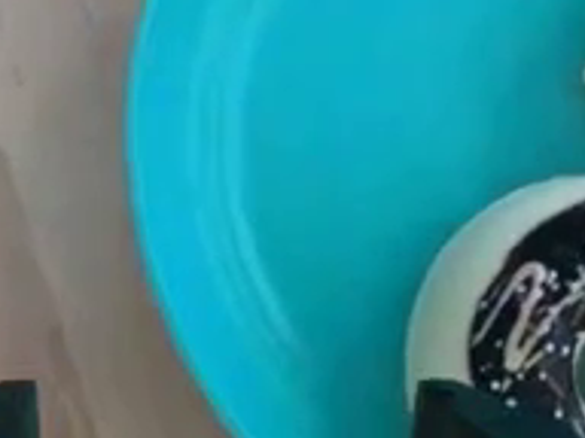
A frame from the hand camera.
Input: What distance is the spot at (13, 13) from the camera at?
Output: 22.9 centimetres
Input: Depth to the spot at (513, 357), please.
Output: 19.2 centimetres
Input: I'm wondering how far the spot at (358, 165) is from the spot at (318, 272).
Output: 2.6 centimetres
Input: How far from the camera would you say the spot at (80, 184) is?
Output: 22.7 centimetres
